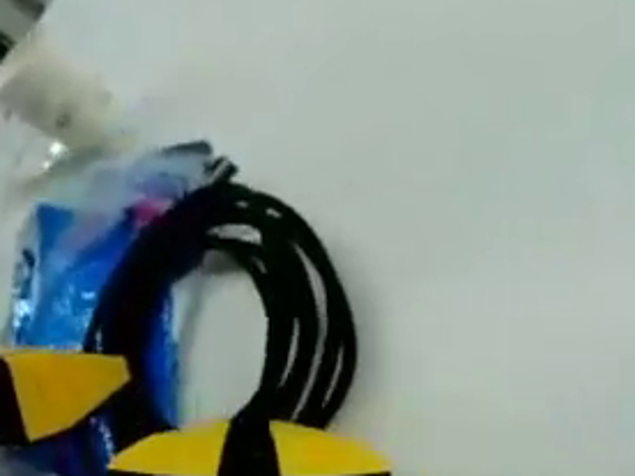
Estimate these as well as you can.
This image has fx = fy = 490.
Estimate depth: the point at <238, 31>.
Roughly 27.8cm.
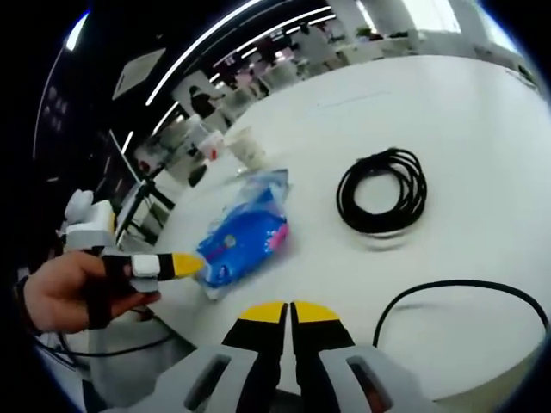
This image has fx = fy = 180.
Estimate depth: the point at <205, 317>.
Roughly 21.0cm.
